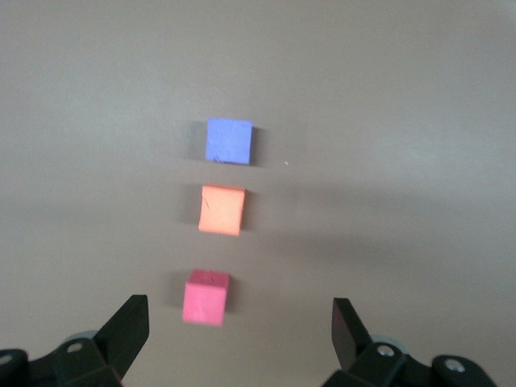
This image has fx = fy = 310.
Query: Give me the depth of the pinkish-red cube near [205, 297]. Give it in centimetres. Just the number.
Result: 46.7
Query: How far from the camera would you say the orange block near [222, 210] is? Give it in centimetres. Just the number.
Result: 44.4
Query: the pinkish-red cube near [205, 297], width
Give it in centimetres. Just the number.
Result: 6.3
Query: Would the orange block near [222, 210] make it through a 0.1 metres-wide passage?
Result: yes
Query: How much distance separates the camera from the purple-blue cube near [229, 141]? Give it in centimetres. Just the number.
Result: 43.3
